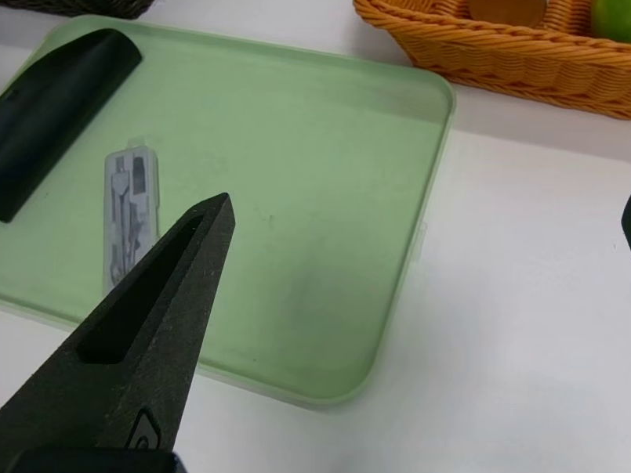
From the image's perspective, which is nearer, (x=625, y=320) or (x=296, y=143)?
(x=625, y=320)

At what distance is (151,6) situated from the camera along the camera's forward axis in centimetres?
52.5

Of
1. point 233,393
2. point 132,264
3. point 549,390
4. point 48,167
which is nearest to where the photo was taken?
point 549,390

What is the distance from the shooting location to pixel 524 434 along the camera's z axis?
281 mm

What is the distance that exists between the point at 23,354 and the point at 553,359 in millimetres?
342

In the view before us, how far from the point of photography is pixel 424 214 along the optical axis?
0.362 metres

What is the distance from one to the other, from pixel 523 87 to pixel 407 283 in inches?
7.34

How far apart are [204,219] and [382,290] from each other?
0.233 metres

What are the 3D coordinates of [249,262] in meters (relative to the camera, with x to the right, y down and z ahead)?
(-0.044, 0.018, 0.365)

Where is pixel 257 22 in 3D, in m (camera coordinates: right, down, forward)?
(-0.053, -0.201, 0.489)

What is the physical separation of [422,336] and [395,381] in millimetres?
33

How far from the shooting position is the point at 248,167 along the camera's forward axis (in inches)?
16.00

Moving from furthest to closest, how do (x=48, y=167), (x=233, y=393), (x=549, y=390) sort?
(x=48, y=167), (x=233, y=393), (x=549, y=390)

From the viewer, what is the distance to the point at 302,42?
46.6 centimetres

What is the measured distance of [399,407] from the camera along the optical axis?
301 millimetres

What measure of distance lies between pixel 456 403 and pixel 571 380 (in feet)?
0.234

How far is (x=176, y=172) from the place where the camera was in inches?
16.38

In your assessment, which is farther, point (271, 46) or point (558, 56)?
point (271, 46)

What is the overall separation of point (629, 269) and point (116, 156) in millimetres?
386

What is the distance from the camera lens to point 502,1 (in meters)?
0.383

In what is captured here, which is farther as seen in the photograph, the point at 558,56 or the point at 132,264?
the point at 132,264

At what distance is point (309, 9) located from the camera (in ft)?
1.606

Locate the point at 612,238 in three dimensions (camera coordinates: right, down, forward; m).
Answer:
(0.205, 0.001, 0.328)
